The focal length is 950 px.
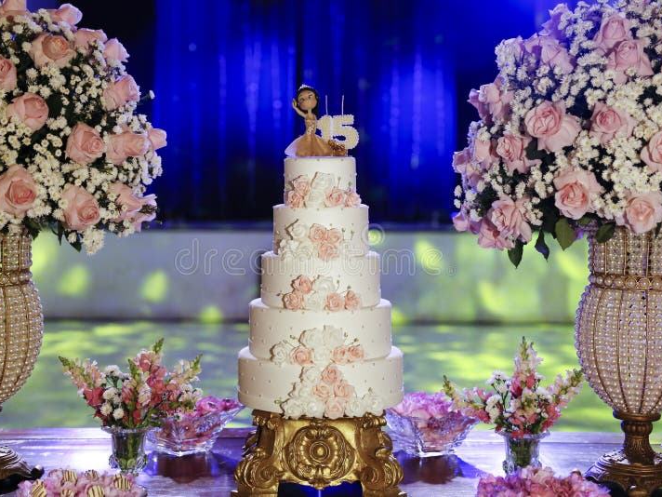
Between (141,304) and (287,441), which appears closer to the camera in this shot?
(287,441)

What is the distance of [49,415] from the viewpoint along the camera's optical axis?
5.68 meters

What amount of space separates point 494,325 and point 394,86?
2623 millimetres

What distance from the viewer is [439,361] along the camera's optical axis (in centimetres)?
744

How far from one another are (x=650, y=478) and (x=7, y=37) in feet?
9.06

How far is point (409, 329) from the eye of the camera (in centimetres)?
916

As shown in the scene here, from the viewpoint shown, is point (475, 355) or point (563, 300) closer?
point (475, 355)

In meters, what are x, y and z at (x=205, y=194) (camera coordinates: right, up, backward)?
(-1.34, 0.57, -10.07)

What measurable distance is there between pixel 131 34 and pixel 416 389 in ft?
17.5

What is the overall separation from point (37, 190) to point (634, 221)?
199 cm

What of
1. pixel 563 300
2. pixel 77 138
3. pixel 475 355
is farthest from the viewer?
pixel 563 300

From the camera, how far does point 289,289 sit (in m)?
3.43

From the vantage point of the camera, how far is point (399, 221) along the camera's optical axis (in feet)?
32.9

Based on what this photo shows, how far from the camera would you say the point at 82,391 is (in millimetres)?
3614

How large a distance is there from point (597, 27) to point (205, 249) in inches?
265

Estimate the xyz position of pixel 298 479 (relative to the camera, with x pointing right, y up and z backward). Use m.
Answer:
(-0.11, -0.82, -3.37)

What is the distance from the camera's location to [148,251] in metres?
9.44

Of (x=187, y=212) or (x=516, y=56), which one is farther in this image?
(x=187, y=212)

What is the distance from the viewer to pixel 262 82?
979 cm

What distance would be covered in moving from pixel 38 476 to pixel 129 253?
607 cm

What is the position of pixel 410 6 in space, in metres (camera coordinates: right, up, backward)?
(0.81, 2.48, -9.75)

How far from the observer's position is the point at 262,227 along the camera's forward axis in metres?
9.54

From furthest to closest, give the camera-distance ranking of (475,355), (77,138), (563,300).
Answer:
(563,300)
(475,355)
(77,138)
